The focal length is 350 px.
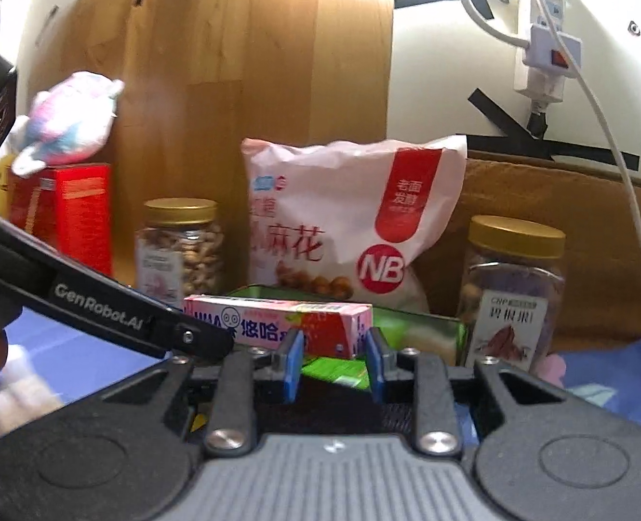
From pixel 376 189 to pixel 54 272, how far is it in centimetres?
28.1

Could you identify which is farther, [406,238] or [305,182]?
[305,182]

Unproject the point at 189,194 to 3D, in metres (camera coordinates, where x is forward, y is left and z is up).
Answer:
(0.455, 0.177, 0.088)

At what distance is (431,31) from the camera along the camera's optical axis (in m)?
0.324

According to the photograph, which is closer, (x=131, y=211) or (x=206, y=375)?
(x=206, y=375)

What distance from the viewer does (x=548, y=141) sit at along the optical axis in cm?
30.8

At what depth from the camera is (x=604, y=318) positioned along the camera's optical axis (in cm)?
31.9

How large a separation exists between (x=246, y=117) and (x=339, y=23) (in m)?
0.158

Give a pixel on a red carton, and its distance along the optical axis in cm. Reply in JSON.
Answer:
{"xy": [76, 216], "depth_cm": 41.3}

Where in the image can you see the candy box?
(293,322)

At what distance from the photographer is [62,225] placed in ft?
1.285

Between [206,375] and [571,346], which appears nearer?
[206,375]

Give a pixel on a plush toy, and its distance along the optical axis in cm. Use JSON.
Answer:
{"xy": [67, 119], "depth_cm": 36.1}

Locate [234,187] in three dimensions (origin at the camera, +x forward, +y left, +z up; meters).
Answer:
(0.430, 0.107, 0.089)

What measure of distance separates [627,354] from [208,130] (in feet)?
1.922

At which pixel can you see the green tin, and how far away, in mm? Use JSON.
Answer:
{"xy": [429, 332], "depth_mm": 284}

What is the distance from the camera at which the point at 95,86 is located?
39.8cm

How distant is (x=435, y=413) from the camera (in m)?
0.065

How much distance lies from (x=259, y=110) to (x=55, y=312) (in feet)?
1.201

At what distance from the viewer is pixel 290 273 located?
0.345 m

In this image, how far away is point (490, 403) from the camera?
69mm
